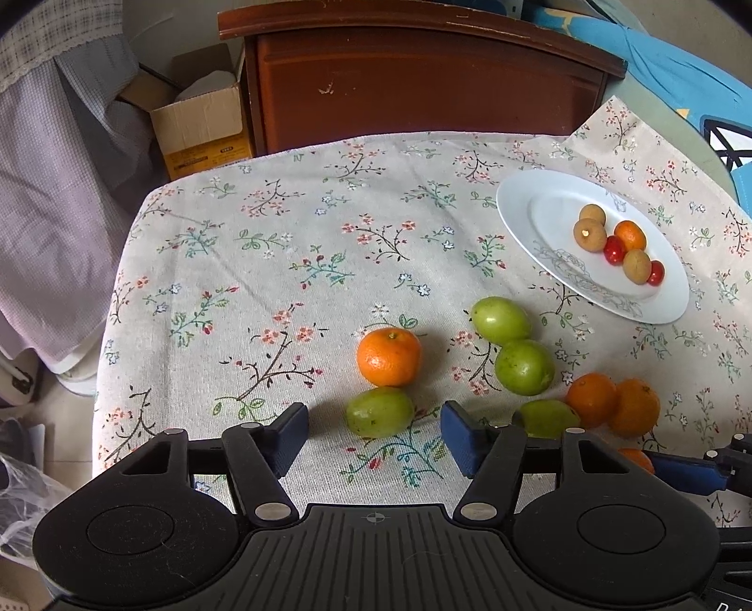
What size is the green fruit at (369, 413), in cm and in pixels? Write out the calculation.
Physical size: about 3.1 cm
Endpoints: (346, 418), (413, 406)
Size in pixels = sqrt((413 - 346)^2 + (418 - 406)^2) = 68 px
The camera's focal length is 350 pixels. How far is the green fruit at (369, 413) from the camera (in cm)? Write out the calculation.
Depth = focal length * physical size / size in pixels = 350 * 3.1 / 68 = 16.0 cm
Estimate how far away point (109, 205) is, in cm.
32.5
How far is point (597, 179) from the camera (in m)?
0.356
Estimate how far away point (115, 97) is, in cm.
28.5
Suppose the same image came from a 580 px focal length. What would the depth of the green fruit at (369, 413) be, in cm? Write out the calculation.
Depth = focal length * physical size / size in pixels = 580 * 3.1 / 68 = 26.4 cm
